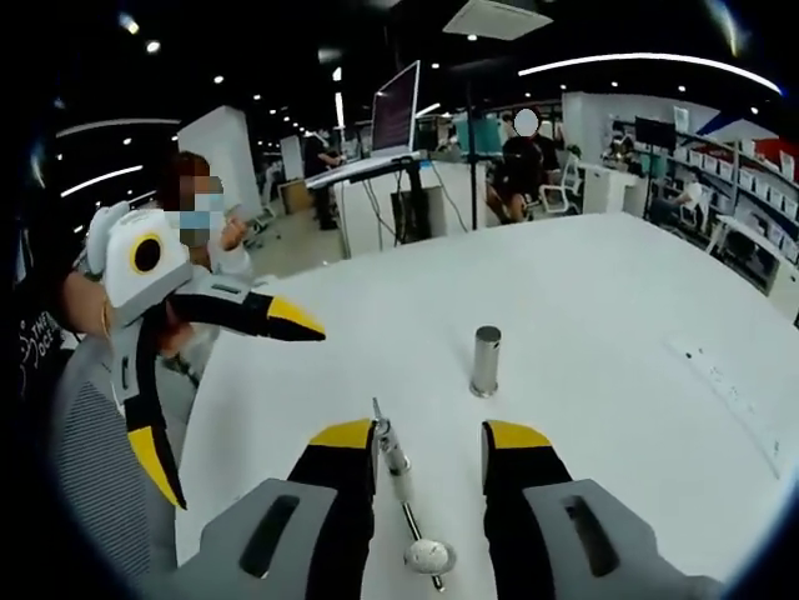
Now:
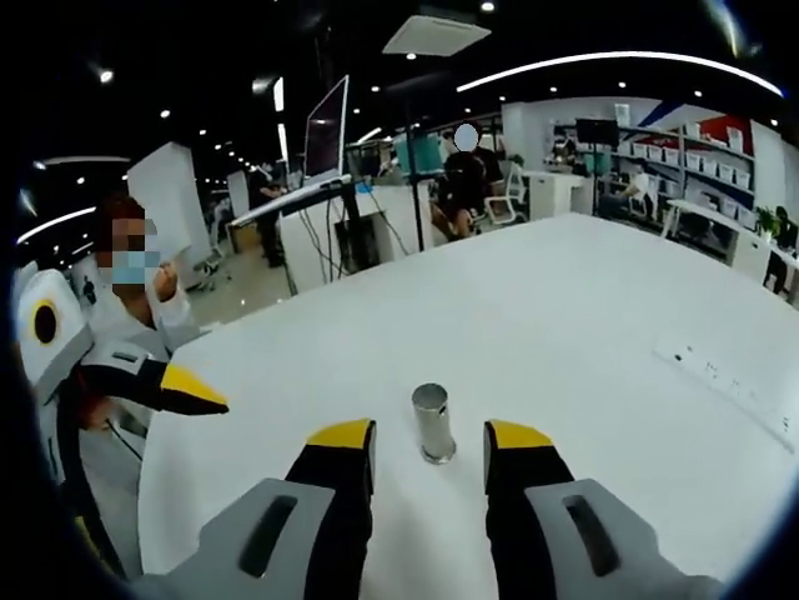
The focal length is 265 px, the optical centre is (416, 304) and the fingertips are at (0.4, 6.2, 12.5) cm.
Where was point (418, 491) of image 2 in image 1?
[462, 426]
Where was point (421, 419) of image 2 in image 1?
[477, 350]
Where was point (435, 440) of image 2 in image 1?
[483, 374]
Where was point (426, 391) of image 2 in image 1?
[487, 330]
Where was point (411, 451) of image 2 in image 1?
[460, 384]
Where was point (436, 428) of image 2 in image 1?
[487, 361]
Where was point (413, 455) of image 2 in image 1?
[462, 388]
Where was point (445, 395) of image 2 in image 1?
[499, 335]
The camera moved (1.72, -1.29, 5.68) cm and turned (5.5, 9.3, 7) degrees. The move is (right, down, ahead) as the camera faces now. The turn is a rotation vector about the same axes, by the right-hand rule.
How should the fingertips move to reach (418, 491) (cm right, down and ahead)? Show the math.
Same point in image 1: (462, 426)
Lens distortion: too large to triangulate
Depth by eye ~ 14.0 cm
Right of the camera ~ 0.1 cm
Down from the camera ~ 12.1 cm
From the fingertips = (right, down, depth) - fingertips = (0.1, 12.1, 14.0) - (0.4, 6.2, 12.5) = (-0.3, 5.9, 1.5) cm
Between the fingers? no
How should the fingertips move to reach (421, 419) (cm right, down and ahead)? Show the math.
Same point in image 1: (477, 350)
Lens distortion: too large to triangulate
Depth by eye ~ 13.3 cm
Right of the camera ~ 0.3 cm
Down from the camera ~ 6.2 cm
From the fingertips = (right, down, depth) - fingertips = (0.3, 6.2, 13.3) - (0.4, 6.2, 12.5) = (-0.1, 0.0, 0.8) cm
Between the fingers? maybe
